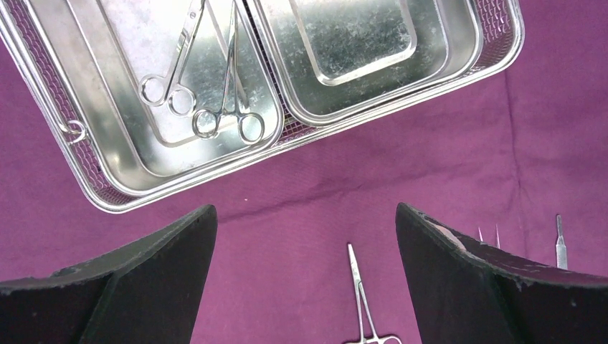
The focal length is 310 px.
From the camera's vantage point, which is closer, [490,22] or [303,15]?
[490,22]

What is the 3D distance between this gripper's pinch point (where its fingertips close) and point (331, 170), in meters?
0.154

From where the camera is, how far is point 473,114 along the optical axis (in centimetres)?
28.8

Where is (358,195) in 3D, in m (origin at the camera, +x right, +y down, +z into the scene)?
(0.049, 0.022, 0.303)

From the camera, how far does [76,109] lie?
0.242m

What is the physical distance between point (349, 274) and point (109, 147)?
0.257 metres

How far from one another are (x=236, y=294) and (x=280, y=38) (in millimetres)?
258

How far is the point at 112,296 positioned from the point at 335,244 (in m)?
0.257

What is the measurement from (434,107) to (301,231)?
0.174 metres

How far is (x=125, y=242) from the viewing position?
0.318 m

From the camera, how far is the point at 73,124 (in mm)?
239

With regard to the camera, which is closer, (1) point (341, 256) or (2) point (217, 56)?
(2) point (217, 56)

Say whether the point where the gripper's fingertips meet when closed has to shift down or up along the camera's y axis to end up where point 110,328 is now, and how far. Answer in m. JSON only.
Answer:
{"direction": "down", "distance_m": 0.017}

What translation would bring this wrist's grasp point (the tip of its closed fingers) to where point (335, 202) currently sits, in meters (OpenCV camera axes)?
(0.029, 0.010, 0.156)

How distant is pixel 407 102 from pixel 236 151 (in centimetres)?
15.8

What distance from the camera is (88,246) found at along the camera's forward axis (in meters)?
0.319

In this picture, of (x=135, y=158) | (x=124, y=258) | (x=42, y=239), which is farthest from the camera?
(x=42, y=239)

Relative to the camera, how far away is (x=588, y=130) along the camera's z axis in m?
0.288

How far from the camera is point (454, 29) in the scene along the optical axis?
259 millimetres

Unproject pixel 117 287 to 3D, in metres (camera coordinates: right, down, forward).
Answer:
(-0.045, 0.027, 0.072)

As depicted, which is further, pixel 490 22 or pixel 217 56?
pixel 217 56

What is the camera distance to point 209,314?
329 mm

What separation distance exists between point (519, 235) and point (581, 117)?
0.408 ft

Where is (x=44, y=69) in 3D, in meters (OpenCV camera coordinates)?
(-0.199, -0.078, 0.232)

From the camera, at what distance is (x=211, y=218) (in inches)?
5.55

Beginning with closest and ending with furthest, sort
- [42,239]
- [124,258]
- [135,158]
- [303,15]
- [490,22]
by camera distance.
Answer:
[124,258]
[490,22]
[303,15]
[135,158]
[42,239]

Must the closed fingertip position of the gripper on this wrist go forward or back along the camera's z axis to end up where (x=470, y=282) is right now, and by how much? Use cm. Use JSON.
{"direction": "back", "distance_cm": 6.9}
